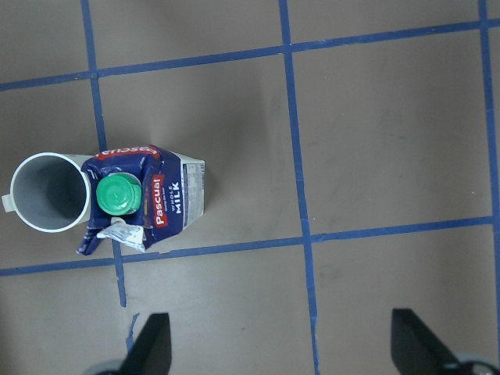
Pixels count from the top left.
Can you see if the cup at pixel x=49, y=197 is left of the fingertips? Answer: Yep.
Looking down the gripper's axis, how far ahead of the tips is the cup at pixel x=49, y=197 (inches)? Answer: 10.6 in from the fingertips.
